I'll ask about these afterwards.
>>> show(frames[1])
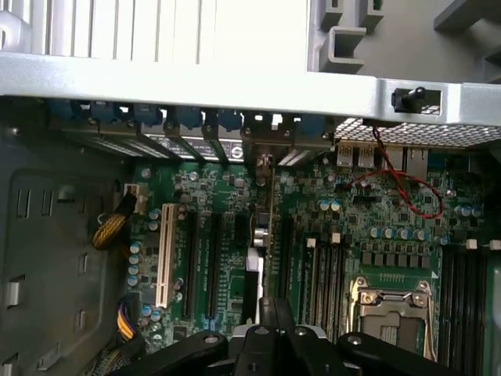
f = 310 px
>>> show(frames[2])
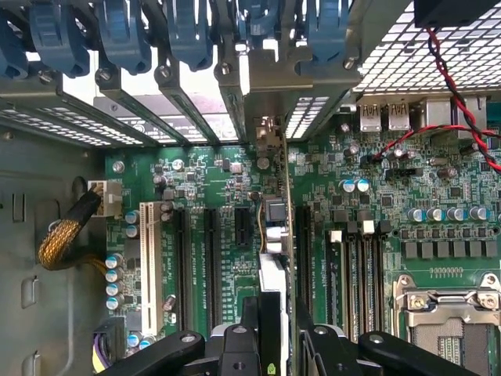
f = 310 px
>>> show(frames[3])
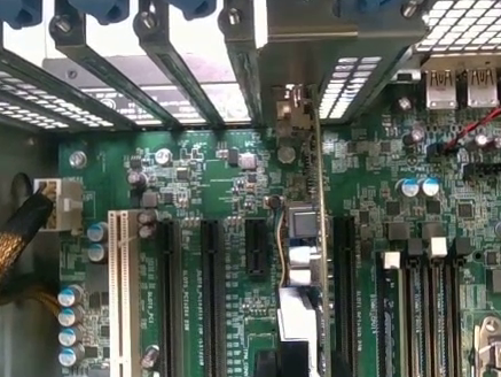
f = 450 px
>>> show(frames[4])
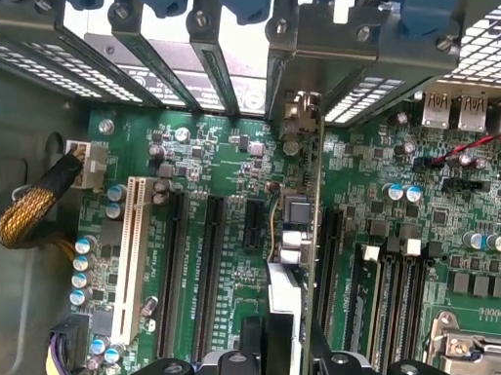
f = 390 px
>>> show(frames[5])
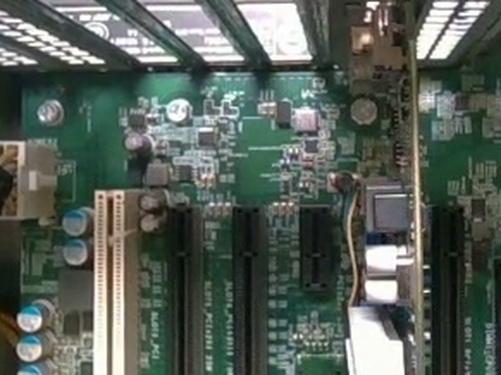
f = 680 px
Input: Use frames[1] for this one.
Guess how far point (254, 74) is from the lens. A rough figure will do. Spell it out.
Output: twelve centimetres
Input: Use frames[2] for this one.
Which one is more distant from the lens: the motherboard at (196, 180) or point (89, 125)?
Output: the motherboard at (196, 180)
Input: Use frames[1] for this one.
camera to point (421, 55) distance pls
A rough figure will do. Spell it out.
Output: twenty-nine centimetres
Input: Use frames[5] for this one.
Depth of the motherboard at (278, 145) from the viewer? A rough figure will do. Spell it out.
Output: twenty-one centimetres
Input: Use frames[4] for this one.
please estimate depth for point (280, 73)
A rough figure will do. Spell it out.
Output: twelve centimetres
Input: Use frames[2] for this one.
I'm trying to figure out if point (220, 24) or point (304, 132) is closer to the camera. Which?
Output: point (220, 24)
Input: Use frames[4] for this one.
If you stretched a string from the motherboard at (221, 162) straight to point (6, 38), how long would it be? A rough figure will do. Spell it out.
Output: twelve centimetres
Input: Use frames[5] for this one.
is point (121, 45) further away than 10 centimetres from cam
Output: yes
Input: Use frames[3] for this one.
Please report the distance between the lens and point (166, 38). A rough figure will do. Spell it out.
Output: eleven centimetres
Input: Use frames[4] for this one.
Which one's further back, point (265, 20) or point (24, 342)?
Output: point (24, 342)
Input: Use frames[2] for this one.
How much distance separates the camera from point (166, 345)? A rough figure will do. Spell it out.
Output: nine centimetres
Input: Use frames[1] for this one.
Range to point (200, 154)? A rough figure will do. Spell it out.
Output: twenty-four centimetres
